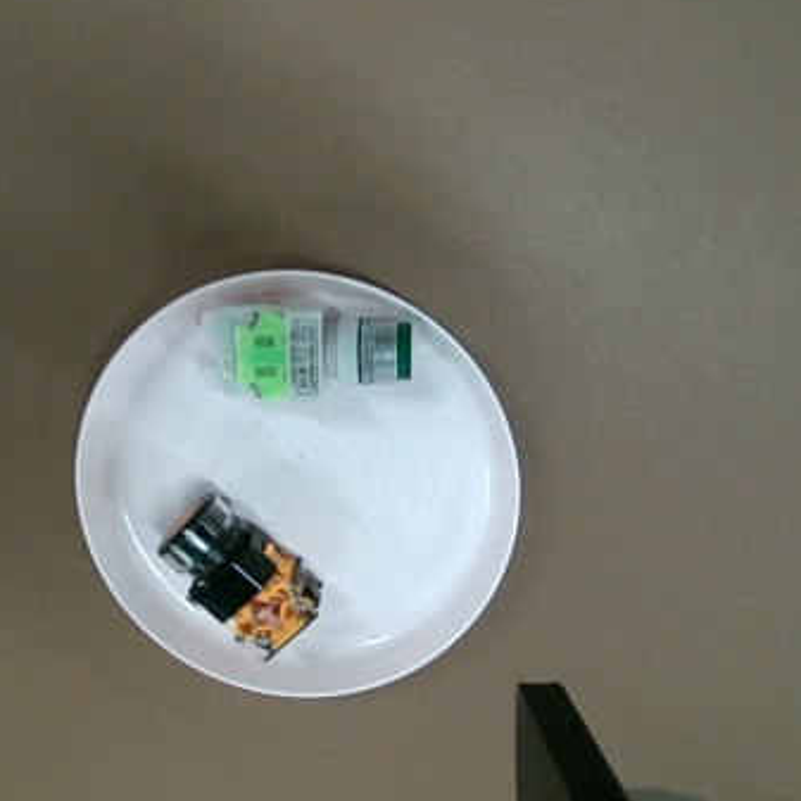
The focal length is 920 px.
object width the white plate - 0.19m
